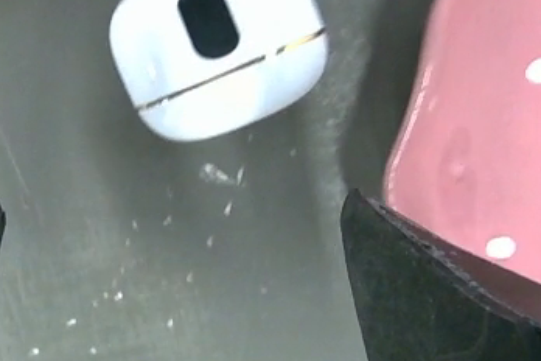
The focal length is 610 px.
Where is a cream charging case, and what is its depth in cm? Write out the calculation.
Location: (219, 42)
Opposite edges: (123, 83), (314, 0)
Apparent size = sqrt((314 - 123)^2 + (83 - 0)^2) = 208 px
Actual size ≈ 5.3 cm
Distance from the camera = focal length * actual size / apparent size = 610 * 5.3 / 208 = 15.5 cm
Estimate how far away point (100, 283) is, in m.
0.187
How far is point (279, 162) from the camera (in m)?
0.178
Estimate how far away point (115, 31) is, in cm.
15.6
